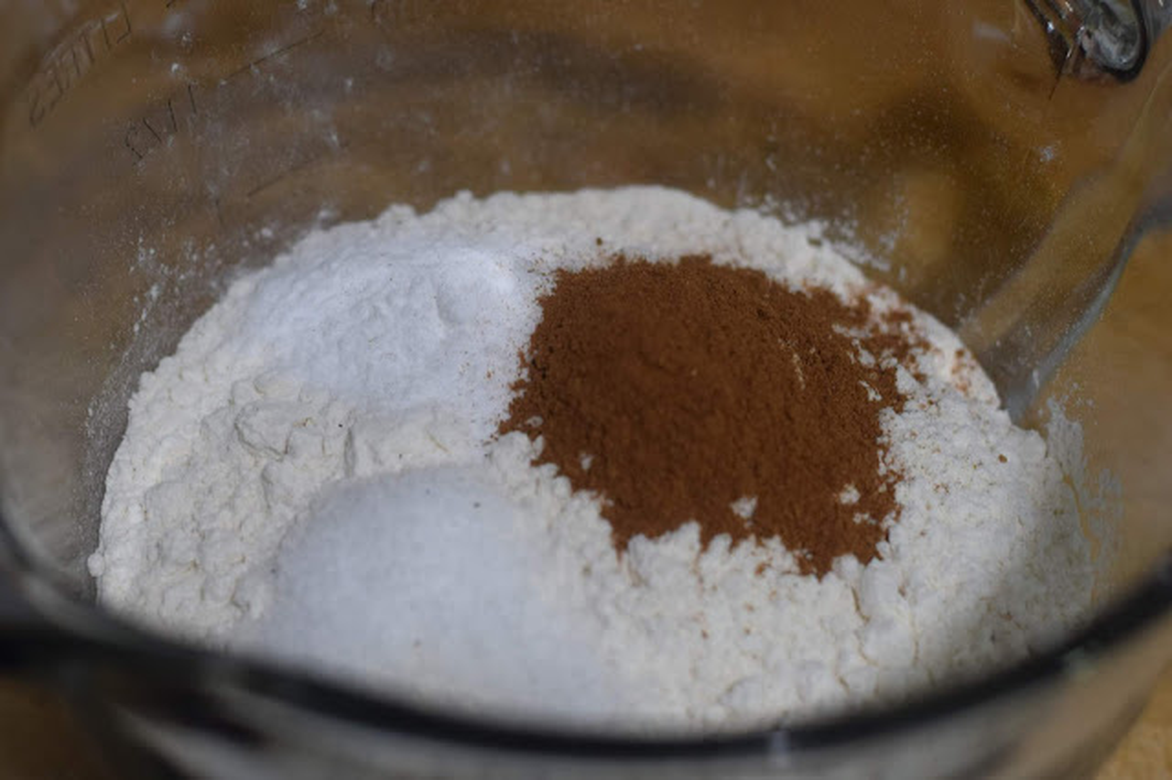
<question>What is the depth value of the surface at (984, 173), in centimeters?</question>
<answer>27.5 centimeters</answer>
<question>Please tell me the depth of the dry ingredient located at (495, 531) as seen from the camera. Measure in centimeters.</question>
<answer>22.3 centimeters</answer>
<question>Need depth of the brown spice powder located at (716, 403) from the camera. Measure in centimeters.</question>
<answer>22.7 centimeters</answer>
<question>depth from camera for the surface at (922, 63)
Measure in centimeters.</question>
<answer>27.6 centimeters</answer>
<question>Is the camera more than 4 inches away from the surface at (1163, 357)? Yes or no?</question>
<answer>yes</answer>
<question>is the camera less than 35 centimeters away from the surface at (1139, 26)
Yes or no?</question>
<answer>yes</answer>
